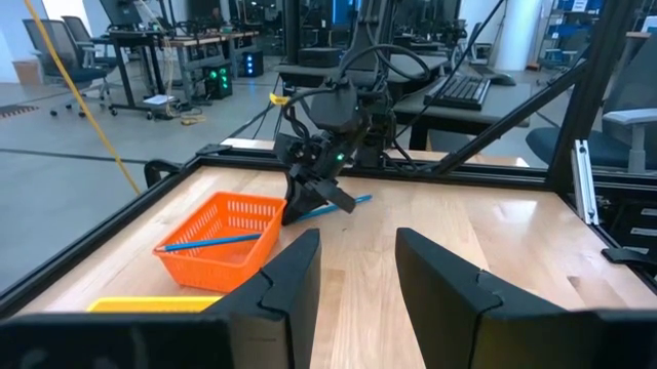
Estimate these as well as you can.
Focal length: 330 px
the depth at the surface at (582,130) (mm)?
It's about 575 millimeters away.
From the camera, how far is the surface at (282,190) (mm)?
The depth is 629 millimeters.
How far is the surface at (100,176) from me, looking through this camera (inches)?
The surface at (100,176) sits about 101.1 inches away.
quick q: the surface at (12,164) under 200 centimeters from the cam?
No.
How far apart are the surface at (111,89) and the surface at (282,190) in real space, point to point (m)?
approx 5.323 meters
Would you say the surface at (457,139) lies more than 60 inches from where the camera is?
No.
